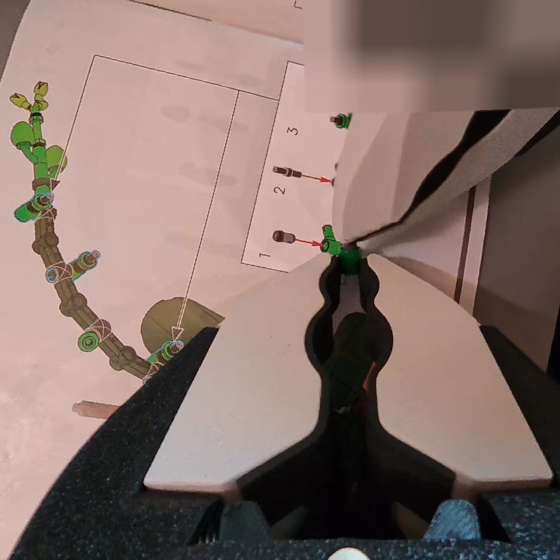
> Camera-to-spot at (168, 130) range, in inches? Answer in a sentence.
The depth is 6.3 inches.
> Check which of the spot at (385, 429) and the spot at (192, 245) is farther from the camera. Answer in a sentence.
The spot at (192, 245), it's more distant.
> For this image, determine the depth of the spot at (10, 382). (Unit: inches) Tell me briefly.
5.7 inches or so.
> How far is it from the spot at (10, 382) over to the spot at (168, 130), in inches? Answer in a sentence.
I'd say 3.8 inches.
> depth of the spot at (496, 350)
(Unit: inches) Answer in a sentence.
It's roughly 3.2 inches from the lens.
